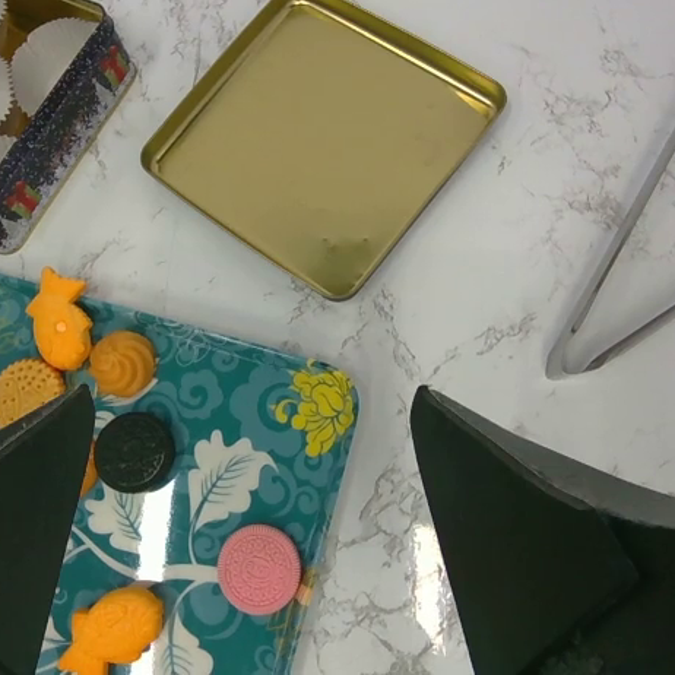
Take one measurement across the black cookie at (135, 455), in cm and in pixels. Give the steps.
True size ~ 4.4 cm
Opposite edges: (135, 412), (135, 493)
Size in pixels = 493 - 412 = 81 px
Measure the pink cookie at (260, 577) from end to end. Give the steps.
True size ~ 4.5 cm
Opposite edges: (260, 525), (260, 615)
Size in pixels = 615 - 525 = 90 px
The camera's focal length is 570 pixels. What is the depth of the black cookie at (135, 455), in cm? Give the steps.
Distance from the camera = focal length * true size / size in pixels = 570 * 4.4 / 81 = 31.0 cm
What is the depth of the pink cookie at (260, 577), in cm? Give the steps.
Distance from the camera = focal length * true size / size in pixels = 570 * 4.5 / 90 = 28.5 cm
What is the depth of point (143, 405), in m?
0.34
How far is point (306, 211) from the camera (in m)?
0.36
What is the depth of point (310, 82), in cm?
38.4
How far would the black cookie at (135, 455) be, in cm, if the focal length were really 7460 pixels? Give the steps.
Distance from the camera = focal length * true size / size in pixels = 7460 * 4.4 / 81 = 405.2 cm
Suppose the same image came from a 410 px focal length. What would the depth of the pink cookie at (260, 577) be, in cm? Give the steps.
Distance from the camera = focal length * true size / size in pixels = 410 * 4.5 / 90 = 20.5 cm
